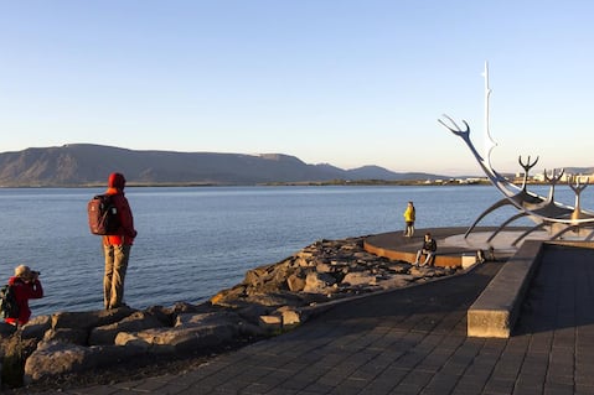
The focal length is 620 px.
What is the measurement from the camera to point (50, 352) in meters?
5.40

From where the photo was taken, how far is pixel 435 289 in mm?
8465

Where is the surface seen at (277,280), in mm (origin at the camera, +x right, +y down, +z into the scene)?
(-573, 2508, 18886)

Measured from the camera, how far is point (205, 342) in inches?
234

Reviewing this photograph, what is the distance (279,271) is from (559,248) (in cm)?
915

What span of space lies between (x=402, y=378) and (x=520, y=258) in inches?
223

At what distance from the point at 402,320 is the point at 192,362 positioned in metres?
2.34

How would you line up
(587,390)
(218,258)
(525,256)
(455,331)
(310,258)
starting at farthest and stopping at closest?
(218,258), (310,258), (525,256), (455,331), (587,390)

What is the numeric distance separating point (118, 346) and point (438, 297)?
4.00 meters

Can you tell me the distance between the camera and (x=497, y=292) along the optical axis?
664 cm

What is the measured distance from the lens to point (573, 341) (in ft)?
18.4

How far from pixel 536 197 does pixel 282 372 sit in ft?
49.3

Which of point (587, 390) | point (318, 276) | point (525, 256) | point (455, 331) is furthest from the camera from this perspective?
point (318, 276)

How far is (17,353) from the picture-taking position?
576 cm

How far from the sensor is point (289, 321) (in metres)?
6.67

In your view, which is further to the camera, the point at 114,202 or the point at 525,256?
the point at 525,256

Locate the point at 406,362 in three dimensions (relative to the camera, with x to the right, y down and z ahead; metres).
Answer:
(0.90, 1.35, 5.09)

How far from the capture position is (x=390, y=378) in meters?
4.68

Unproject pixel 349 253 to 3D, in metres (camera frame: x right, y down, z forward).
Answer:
(1.74, 1.85, 20.55)

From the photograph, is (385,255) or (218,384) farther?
(385,255)

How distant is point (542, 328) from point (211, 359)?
3.26 m

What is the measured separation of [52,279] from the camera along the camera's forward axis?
2489 centimetres

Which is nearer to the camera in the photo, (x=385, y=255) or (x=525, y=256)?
(x=525, y=256)
